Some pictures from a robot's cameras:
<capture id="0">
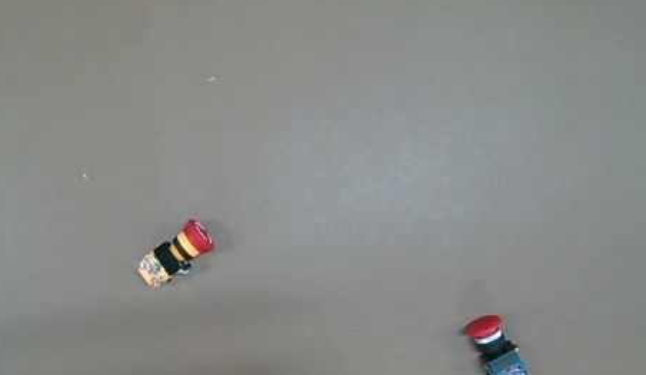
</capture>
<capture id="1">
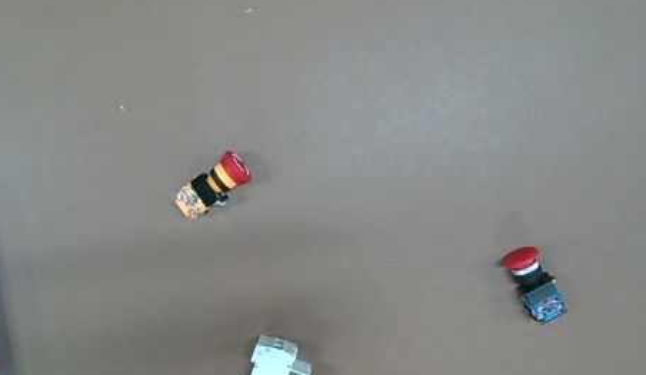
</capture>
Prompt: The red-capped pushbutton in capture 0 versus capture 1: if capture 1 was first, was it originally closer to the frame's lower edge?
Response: No.

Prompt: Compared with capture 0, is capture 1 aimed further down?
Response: Yes.

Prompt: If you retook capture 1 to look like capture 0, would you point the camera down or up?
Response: Up.

